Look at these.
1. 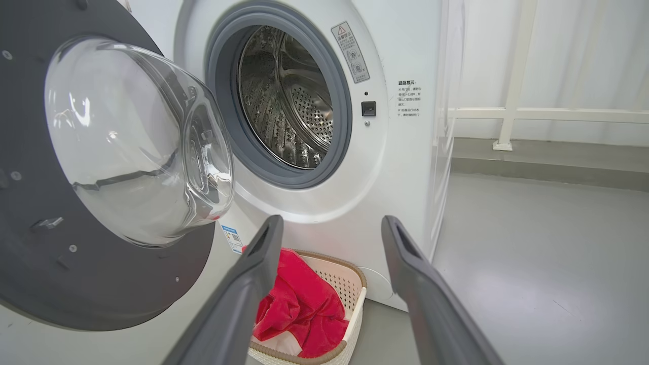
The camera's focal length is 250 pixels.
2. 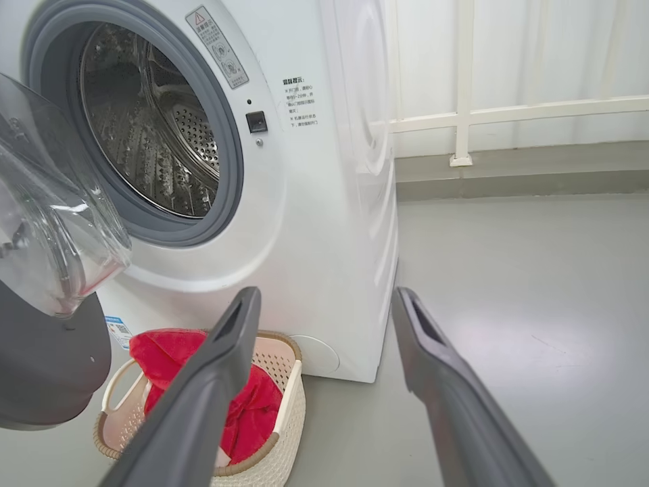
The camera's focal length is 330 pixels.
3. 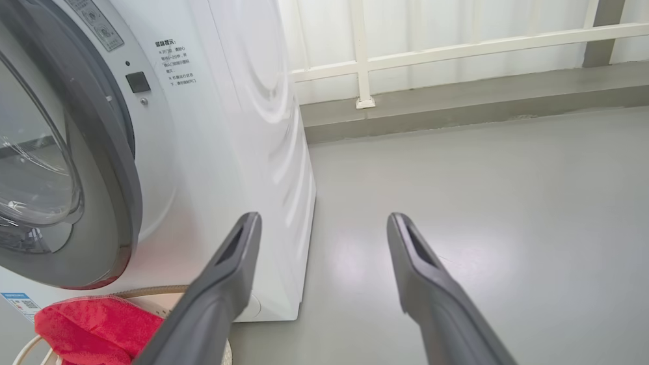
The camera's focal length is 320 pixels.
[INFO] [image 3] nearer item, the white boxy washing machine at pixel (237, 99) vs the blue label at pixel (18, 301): the white boxy washing machine
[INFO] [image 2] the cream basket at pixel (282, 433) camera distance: 41.6 cm
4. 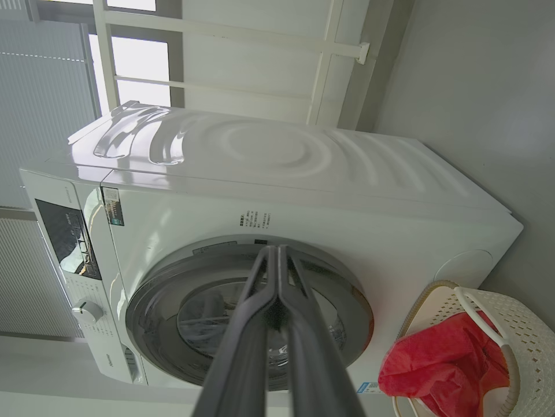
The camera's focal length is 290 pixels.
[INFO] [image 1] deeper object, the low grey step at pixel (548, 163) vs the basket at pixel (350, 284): the low grey step
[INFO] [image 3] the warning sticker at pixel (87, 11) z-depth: 31.5 cm
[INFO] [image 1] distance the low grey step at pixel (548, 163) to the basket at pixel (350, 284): 93.1 cm
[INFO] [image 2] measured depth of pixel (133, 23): 34.2 cm
